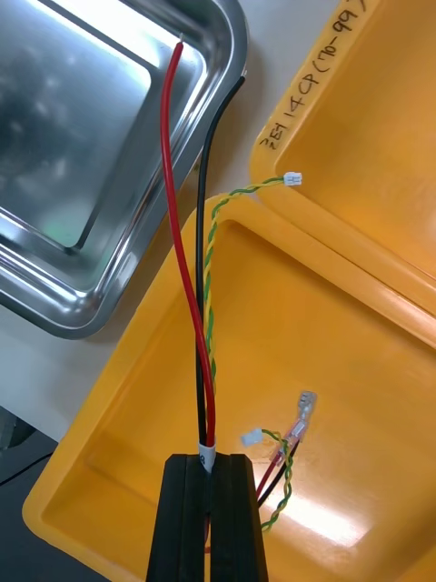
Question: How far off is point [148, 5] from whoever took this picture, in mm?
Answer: 231 mm.

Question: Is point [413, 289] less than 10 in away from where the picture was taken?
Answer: Yes.

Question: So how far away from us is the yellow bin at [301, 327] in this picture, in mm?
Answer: 280 mm.

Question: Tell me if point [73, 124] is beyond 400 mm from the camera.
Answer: No.

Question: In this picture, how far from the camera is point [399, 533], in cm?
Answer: 31.6 cm.

